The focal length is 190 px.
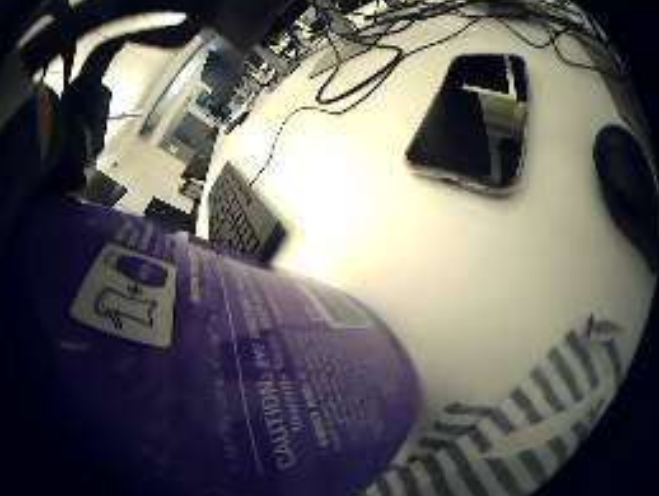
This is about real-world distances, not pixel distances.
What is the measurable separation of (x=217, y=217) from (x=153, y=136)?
4.00m

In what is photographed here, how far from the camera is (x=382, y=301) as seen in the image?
101 millimetres

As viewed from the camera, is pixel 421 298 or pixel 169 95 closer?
pixel 421 298

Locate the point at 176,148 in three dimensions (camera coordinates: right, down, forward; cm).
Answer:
(-269.8, -171.1, 246.5)

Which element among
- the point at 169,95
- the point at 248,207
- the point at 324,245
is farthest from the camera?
the point at 169,95

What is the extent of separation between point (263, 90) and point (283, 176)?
54.7cm

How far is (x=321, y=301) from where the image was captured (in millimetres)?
72

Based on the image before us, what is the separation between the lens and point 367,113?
0.493 ft

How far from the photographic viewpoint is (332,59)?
0.22 meters

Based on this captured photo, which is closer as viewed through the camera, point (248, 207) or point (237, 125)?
point (248, 207)

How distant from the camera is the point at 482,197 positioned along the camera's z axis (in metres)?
0.08

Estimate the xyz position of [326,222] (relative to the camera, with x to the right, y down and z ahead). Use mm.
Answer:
(-2, -19, 146)

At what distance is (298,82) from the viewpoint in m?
0.29

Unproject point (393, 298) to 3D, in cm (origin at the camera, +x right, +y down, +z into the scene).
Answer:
(3.3, 2.7, 9.8)

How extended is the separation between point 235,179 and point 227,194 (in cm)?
2.9

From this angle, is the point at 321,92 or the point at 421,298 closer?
the point at 421,298

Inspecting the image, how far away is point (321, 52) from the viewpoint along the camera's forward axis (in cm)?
28.0

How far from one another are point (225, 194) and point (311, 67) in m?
0.31

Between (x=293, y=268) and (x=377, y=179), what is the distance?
9.4 cm

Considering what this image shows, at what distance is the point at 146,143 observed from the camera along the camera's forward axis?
217.0cm

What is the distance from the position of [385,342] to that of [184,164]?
12.755 feet

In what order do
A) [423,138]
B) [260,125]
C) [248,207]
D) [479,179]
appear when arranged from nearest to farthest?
[479,179]
[423,138]
[248,207]
[260,125]

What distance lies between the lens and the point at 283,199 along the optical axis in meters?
0.20
